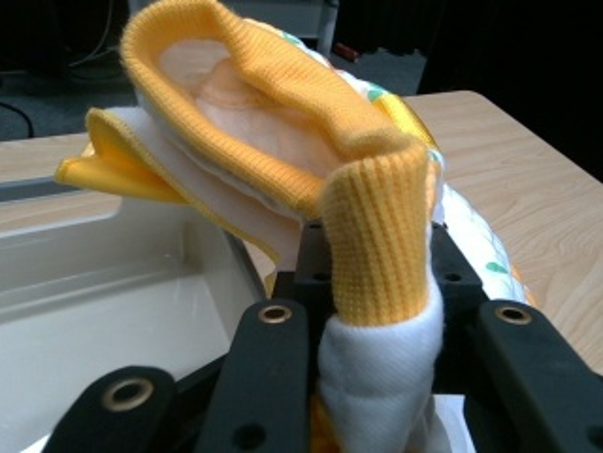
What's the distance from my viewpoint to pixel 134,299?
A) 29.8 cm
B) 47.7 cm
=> A)
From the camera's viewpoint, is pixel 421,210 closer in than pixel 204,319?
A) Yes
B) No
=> A)
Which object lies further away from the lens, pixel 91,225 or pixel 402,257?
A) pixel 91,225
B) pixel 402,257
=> A)
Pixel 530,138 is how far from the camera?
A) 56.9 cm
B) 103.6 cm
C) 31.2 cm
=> A)
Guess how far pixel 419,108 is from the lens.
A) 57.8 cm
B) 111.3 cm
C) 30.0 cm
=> A)
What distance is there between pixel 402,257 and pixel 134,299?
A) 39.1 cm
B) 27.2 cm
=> B)
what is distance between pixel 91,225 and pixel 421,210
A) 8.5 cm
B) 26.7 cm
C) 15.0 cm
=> B)
